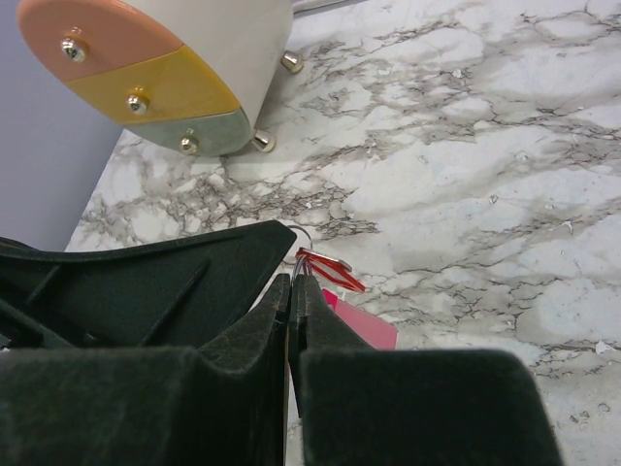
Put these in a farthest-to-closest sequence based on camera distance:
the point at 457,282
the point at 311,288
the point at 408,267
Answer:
1. the point at 408,267
2. the point at 457,282
3. the point at 311,288

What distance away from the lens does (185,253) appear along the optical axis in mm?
146

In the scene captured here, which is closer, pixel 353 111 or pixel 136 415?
pixel 136 415

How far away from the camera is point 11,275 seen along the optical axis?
0.447ft

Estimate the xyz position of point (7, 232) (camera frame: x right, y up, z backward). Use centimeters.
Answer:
(-49.0, 0.4, -60.6)

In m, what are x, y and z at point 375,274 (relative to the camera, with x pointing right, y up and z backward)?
(0.057, -0.036, -0.351)

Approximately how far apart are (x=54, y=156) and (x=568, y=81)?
742 mm

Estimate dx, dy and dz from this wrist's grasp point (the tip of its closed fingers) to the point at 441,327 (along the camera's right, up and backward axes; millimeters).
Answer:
(110, -56, -156)

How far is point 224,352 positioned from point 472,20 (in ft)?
1.514

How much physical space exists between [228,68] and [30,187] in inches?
18.68

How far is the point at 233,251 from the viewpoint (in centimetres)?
15.0

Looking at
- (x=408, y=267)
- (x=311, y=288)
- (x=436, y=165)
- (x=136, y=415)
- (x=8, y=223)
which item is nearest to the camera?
(x=136, y=415)

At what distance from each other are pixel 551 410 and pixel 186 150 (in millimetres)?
445

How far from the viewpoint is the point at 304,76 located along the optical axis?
1.672ft

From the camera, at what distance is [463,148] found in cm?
35.6

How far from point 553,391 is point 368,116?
31.2 centimetres

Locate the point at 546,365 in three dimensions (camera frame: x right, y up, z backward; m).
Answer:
(0.162, -0.090, -0.262)

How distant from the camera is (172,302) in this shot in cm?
13.8

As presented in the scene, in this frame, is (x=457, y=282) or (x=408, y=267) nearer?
(x=457, y=282)

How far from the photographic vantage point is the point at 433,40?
1.394 feet

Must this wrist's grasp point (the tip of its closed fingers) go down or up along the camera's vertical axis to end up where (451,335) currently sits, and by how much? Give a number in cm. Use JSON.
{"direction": "down", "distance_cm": 6.1}

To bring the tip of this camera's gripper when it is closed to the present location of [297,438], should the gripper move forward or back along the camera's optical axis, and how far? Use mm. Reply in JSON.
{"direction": "back", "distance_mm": 84}

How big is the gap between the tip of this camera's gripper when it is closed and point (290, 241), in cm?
1.8

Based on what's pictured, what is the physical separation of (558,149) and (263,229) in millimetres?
282

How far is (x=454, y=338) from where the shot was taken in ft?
0.974

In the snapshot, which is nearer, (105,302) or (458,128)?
(105,302)

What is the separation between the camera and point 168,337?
5.44 inches
